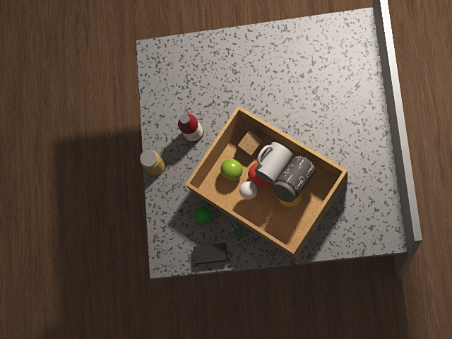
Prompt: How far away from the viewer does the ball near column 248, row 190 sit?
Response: The depth is 252 centimetres.

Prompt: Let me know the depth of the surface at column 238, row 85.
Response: Its depth is about 270 centimetres.

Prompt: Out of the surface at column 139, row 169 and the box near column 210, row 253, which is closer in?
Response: Pretty sure it's the box near column 210, row 253.

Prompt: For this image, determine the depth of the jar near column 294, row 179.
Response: The camera is 244 centimetres from the jar near column 294, row 179.

